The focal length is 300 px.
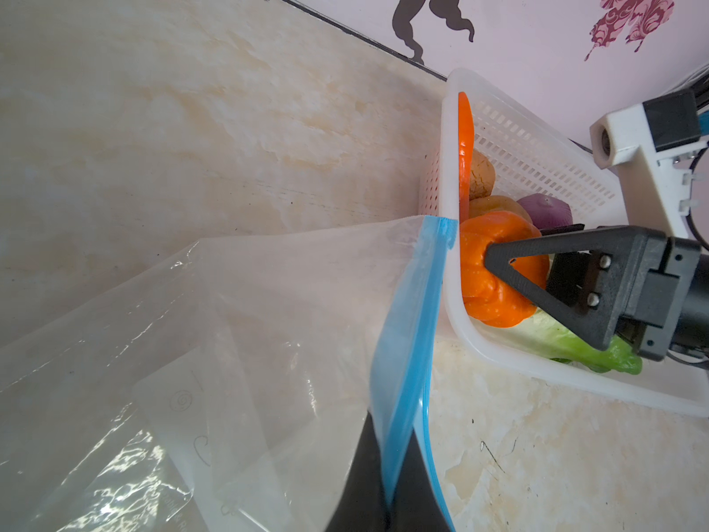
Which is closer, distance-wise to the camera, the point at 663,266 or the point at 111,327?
the point at 663,266

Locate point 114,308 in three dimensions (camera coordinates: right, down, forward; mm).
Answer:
(-148, 24, 202)

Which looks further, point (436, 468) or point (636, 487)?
point (636, 487)

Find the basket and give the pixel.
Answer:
(522, 364)

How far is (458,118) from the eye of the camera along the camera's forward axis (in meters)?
0.25

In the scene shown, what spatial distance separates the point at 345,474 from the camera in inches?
8.74

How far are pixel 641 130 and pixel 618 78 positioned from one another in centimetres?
54.9

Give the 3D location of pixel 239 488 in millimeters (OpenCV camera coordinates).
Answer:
(-70, 128, 197)

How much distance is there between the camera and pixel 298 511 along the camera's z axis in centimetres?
20.4

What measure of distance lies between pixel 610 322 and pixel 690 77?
0.74 meters

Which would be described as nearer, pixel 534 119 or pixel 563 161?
pixel 534 119

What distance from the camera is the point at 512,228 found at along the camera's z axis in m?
0.21

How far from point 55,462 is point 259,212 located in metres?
0.18

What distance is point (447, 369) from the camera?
0.932 feet

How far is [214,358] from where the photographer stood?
0.21 meters

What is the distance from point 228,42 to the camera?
30.3cm

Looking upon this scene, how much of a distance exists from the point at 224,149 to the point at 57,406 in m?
0.19

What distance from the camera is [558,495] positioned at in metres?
0.29

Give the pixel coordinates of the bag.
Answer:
(230, 322)
